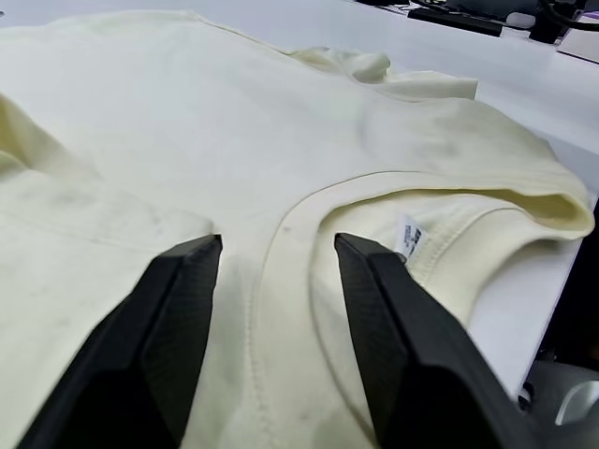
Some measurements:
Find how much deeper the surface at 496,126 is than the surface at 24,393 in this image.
12.0 centimeters
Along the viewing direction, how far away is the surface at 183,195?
14.8 centimeters
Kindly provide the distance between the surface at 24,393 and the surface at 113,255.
5.3 centimeters
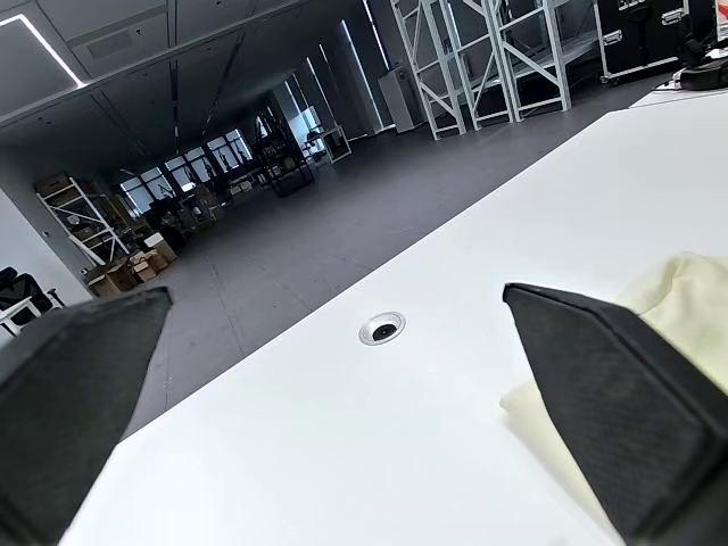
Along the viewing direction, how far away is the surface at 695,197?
43.7 centimeters
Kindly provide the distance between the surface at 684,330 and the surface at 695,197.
27.6 centimeters
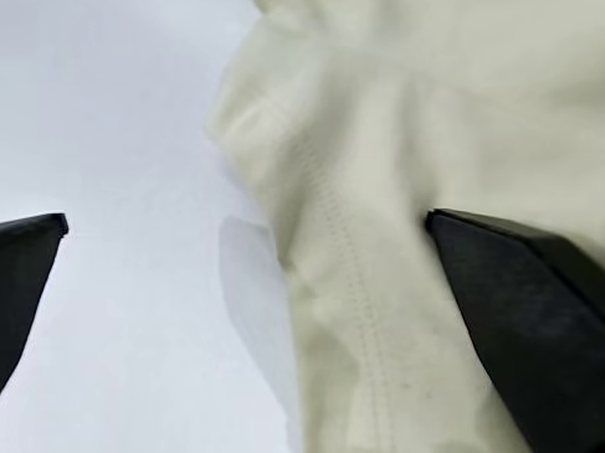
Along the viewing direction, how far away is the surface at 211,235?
13.5 centimeters
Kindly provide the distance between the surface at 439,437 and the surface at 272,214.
6.4 centimeters
